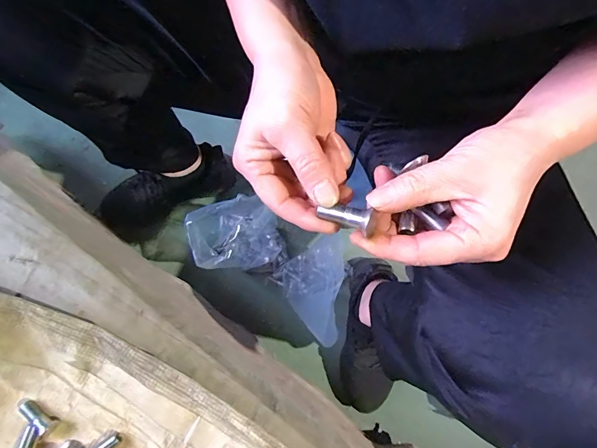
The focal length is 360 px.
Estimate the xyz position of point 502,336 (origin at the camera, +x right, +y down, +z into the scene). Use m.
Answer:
(0.139, 0.077, 0.247)

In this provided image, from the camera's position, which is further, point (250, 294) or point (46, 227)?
point (250, 294)

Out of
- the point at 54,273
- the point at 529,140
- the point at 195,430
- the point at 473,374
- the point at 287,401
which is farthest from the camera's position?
the point at 287,401

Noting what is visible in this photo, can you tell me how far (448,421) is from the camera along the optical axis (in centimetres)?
61.3

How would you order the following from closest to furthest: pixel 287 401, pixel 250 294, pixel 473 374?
pixel 473 374 → pixel 287 401 → pixel 250 294

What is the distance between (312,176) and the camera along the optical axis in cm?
21.3

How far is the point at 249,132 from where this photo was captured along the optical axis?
225 mm

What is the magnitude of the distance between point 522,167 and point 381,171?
0.253ft

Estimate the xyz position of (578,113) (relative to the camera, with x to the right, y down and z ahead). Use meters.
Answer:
(0.160, -0.063, 0.206)

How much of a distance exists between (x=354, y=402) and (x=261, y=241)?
0.31 metres

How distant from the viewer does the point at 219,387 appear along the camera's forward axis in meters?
0.35

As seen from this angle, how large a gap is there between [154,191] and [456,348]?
1.643ft

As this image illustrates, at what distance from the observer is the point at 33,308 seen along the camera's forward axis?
0.31 meters

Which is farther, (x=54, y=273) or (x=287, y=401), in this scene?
(x=287, y=401)

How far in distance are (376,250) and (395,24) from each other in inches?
5.48

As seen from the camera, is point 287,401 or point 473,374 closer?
point 473,374

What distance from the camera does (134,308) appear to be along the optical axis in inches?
14.59

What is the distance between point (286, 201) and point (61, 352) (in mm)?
261

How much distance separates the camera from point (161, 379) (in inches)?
12.75

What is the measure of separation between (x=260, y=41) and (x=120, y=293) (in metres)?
0.29

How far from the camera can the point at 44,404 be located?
1.103 feet

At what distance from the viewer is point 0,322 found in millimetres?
309

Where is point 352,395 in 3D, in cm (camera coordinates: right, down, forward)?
(9.1, 28.9, 61.1)
